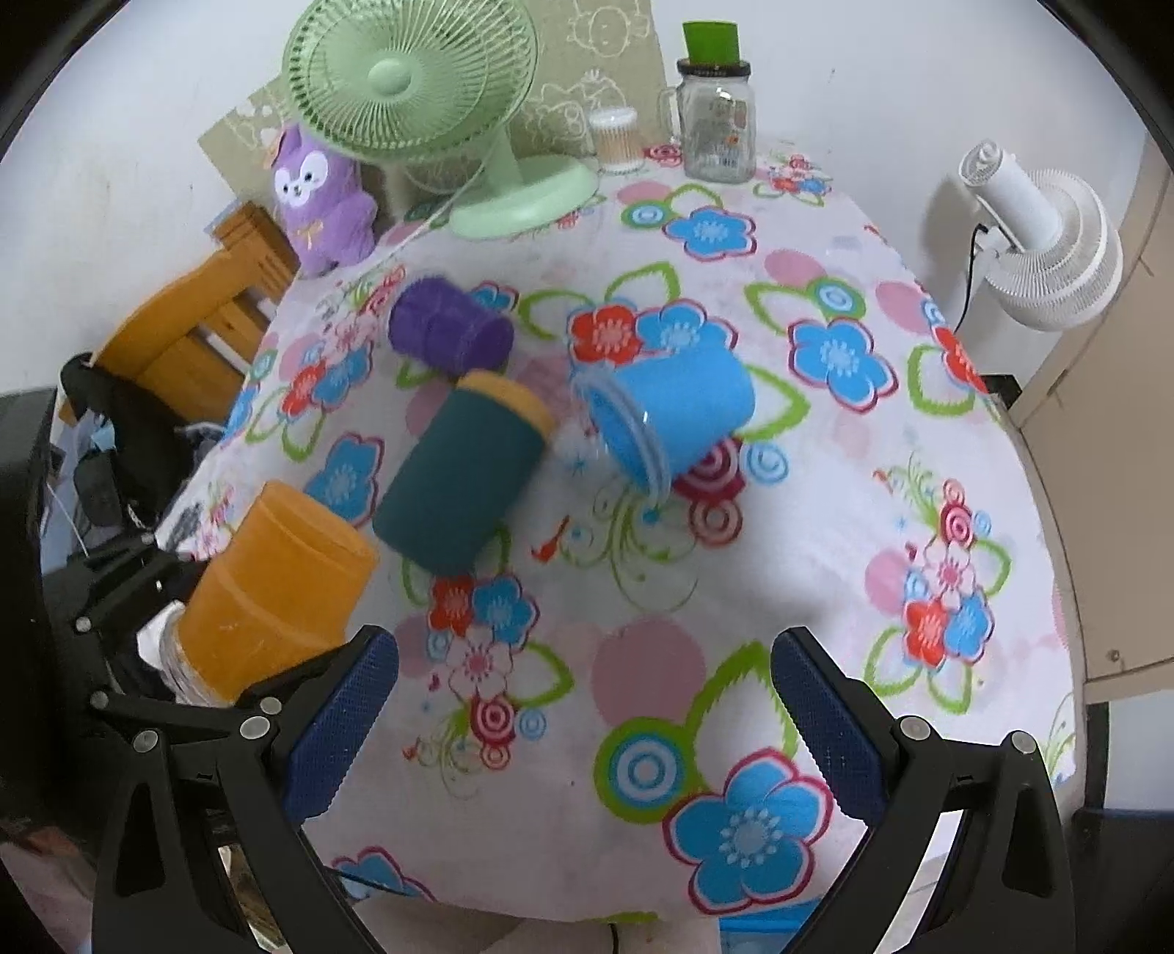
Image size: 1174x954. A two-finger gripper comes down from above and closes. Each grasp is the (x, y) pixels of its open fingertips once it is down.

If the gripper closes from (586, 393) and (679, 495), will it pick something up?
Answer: Yes

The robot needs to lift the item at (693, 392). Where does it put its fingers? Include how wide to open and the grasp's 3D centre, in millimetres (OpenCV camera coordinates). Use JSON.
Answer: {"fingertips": [[614, 452], [757, 373]], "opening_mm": 90, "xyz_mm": [54, -46, 222]}

